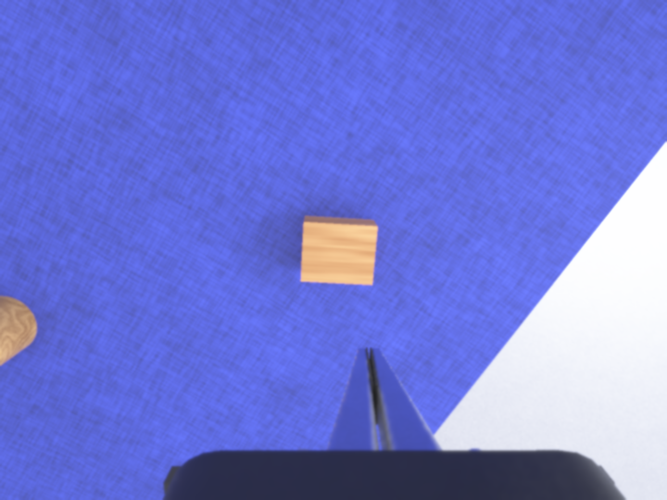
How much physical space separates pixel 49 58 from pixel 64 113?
0.040 m

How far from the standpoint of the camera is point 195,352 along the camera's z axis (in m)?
0.410

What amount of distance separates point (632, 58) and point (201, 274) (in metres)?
0.390

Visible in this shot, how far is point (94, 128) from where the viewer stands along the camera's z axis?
36.0 cm

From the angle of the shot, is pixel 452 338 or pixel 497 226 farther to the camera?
pixel 452 338

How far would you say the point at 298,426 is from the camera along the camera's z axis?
0.432 meters

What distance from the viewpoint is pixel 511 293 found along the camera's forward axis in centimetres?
40.5

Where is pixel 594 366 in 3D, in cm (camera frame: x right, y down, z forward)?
(73.7, 32.8, 128.8)

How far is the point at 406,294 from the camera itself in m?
0.402

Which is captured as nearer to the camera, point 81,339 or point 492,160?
point 492,160

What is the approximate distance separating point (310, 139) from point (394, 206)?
88mm

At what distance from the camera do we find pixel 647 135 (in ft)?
1.226

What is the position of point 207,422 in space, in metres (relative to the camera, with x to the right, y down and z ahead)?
(-0.118, 0.162, 0.428)

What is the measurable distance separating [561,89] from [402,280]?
0.199 meters

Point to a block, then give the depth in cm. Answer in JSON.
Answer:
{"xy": [338, 250], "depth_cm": 36.1}

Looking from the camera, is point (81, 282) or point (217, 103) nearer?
point (217, 103)

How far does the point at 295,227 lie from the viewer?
15.13 inches

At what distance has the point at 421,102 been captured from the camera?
36.2 cm
